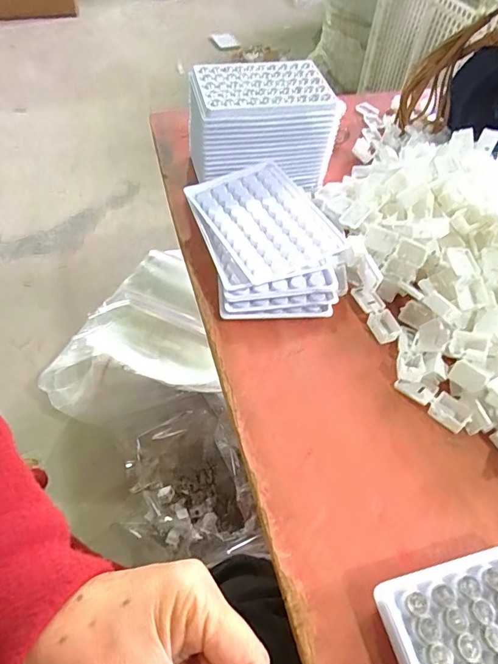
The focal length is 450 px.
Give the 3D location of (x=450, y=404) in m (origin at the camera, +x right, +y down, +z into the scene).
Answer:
(0.149, 0.053, 0.331)

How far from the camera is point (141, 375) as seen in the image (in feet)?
2.407

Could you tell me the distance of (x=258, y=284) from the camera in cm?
36.1

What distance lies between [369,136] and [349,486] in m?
0.443

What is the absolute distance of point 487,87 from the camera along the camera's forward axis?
0.482 metres

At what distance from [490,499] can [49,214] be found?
1209 millimetres

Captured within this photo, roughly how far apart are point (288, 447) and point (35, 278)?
937mm

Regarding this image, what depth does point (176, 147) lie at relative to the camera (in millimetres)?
518

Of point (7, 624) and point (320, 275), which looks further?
point (320, 275)

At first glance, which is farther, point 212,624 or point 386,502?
point 386,502

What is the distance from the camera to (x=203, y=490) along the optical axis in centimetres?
77.1

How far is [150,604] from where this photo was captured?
0.196 metres

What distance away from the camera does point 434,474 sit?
304 millimetres

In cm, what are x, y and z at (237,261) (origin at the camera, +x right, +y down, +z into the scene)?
(-1.0, -5.8, 36.7)

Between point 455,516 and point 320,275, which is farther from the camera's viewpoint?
point 320,275

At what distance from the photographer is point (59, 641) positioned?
0.187 metres

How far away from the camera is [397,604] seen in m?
0.238

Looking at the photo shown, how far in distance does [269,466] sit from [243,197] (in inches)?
9.47

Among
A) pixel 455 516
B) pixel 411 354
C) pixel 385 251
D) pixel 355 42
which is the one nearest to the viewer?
pixel 455 516

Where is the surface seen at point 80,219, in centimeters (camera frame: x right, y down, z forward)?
(-44.6, -29.7, 118.3)

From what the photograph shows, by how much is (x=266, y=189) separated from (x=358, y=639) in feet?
1.139

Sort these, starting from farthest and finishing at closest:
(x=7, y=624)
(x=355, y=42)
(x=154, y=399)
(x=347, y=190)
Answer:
(x=355, y=42) > (x=154, y=399) > (x=347, y=190) > (x=7, y=624)

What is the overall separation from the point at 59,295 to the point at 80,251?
14.1 centimetres
